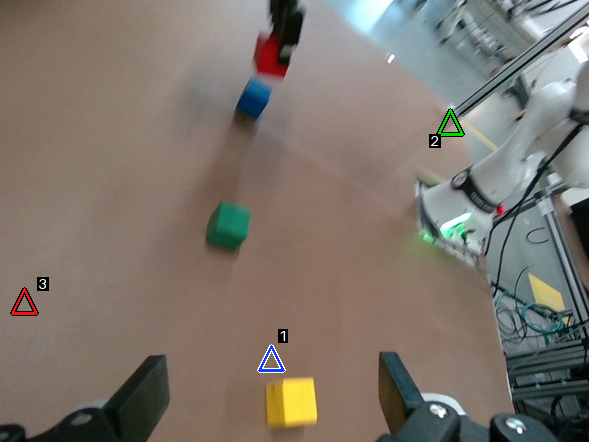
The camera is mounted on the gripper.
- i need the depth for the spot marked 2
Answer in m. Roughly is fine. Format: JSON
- {"result_m": 1.39}
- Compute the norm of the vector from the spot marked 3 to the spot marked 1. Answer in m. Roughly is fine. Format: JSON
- {"result_m": 0.31}
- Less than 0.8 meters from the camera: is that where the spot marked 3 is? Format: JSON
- {"result": true}
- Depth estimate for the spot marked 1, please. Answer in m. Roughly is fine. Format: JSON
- {"result_m": 0.52}
